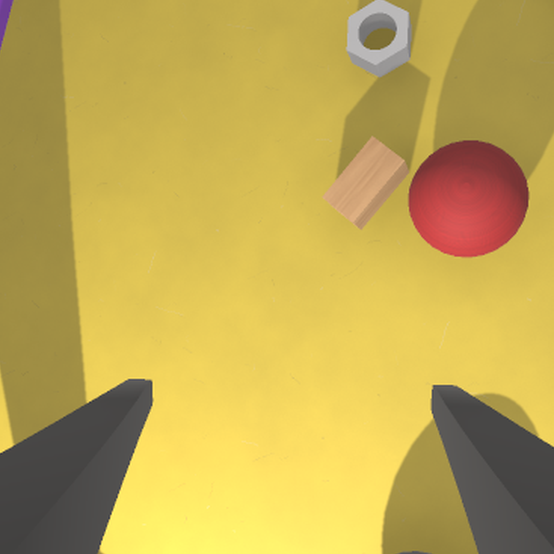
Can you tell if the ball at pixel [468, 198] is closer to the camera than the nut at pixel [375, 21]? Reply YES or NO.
YES

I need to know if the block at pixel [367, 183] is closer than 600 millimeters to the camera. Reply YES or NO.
YES

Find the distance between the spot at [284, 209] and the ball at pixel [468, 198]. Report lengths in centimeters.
Approximately 13.8 centimeters

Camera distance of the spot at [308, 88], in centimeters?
Approximately 44.0 centimeters

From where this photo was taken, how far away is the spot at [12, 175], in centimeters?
Approximately 50.5 centimeters

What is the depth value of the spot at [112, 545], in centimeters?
Approximately 44.9 centimeters

